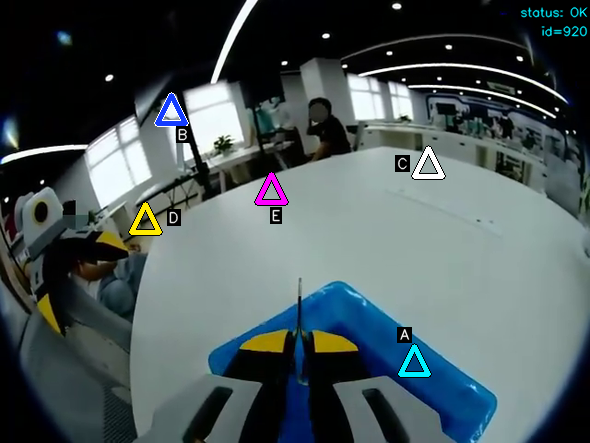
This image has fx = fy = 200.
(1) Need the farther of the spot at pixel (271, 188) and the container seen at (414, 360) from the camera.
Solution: spot at pixel (271, 188)
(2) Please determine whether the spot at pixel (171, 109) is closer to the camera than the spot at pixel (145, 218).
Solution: yep
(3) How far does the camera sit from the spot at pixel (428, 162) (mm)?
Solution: 610
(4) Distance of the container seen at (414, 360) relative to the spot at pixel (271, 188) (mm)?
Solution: 564
